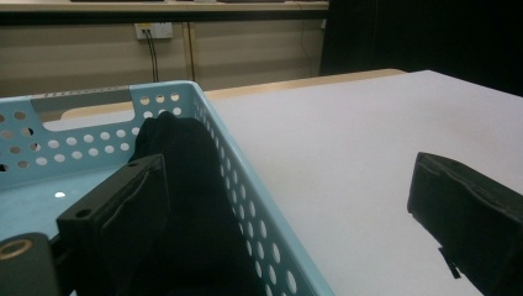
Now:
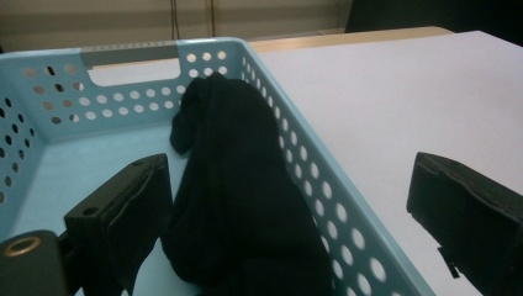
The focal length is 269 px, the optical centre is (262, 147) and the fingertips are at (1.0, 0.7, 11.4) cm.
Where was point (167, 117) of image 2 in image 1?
[122, 160]
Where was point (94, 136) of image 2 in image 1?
[44, 182]
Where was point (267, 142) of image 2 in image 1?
[205, 171]
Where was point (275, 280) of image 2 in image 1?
out of view
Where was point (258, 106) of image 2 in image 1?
[201, 139]
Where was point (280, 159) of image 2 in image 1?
[222, 188]
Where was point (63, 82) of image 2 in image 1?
[12, 128]
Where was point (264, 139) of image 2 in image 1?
[203, 169]
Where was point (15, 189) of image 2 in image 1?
out of view
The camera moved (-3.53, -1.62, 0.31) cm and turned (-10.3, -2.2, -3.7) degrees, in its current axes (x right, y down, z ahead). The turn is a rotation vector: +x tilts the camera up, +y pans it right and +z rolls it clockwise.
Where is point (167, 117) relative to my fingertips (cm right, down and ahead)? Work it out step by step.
Same point in image 1: (122, 160)
Lens distortion: small
With the camera's turn undone = (122, 160) rotated by (10.3, 2.2, 3.7) degrees = (135, 103)
Disparity in x = 135 - 167 = -32 px
Pixels from centre = 135 - 262 = -127 px
Depth = (focal length * move right - pixels from centre * move ahead) / disparity = (269 * (-3.53) - (-127) * 0.31) / (-32) = (-949.57 - (-39.37)) / (-32) = -910.2 / (-32) = 28.4 cm
Right of the camera = (x - centre x) * depth / focal length = (167 - 262) * 28.4 / 269 = -10.0 cm
Down from the camera = (y - centre y) * depth / focal length = (117 - 147) * 28.4 / 269 = -3.2 cm
From the fingertips = (right, down, depth) - fingertips = (-10.0, -3.2, 28.4) - (1.0, 0.7, 11.4) = (-11.0, -3.9, 17.0) cm
Between the fingers? no
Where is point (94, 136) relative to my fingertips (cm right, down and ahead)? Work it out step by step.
Same point in image 1: (44, 182)
Lens distortion: small
With the camera's turn undone = (44, 182) rotated by (10.3, 2.2, 3.7) degrees = (61, 120)
Disparity in x = 61 - 94 = -33 px
Pixels from centre = 61 - 262 = -201 px
Depth = (focal length * move right - pixels from centre * move ahead) / disparity = (269 * (-3.53) - (-201) * 0.31) / (-33) = (-949.57 - (-62.31)) / (-33) = -887.26 / (-33) = 26.9 cm
Right of the camera ≈ -17.0 cm
Down from the camera ≈ -1.2 cm
From the fingertips = (right, down, depth) - fingertips = (-17.0, -1.2, 26.9) - (1.0, 0.7, 11.4) = (-18.0, -1.9, 15.5) cm
Between the fingers? no
